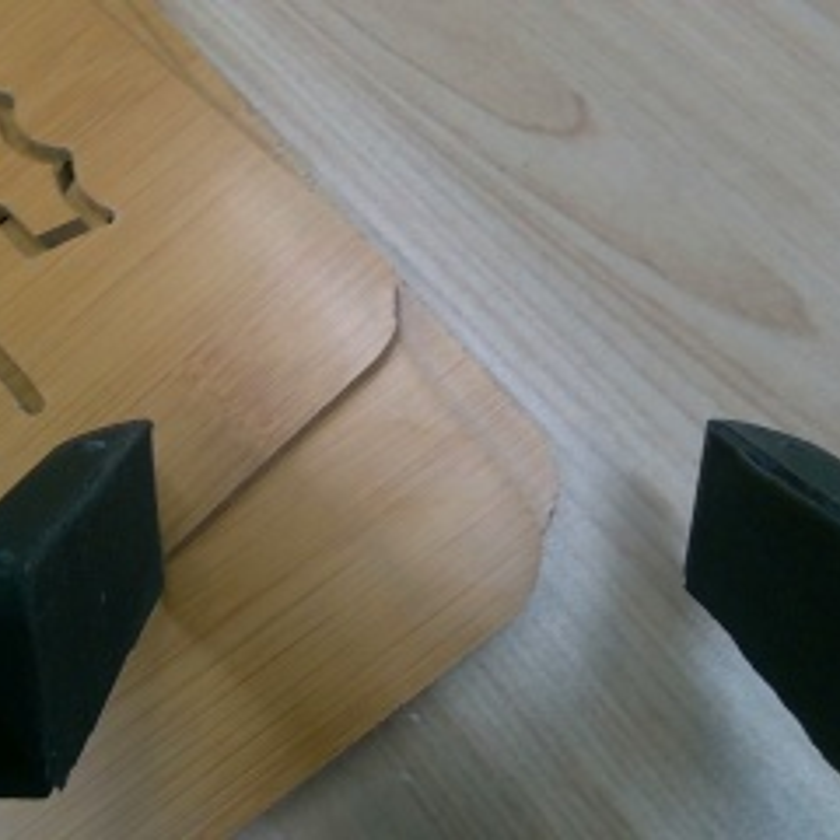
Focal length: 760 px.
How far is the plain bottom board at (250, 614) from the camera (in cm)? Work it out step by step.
Physical span ≈ 3.5 cm
Edge pixels: (179, 551), (375, 725)
Span in the image = √((375 − 179)² + (725 − 551)²) = 262 px
Depth = focal length × physical span / span in the image = 760 × 3.5 / 262 = 10.2 cm
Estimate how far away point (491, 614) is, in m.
0.10
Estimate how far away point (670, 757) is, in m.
0.10
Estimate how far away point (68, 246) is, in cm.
10.5
